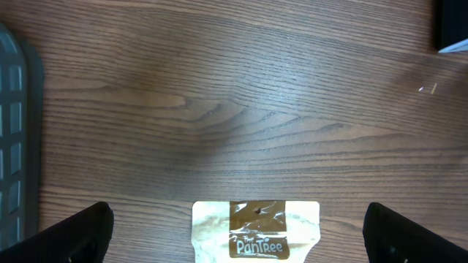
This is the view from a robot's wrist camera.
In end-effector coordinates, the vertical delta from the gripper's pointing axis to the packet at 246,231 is 15.6 cm down.
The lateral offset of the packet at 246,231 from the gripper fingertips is 1.4 cm right.
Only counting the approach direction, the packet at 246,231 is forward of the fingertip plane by 12.9 cm.
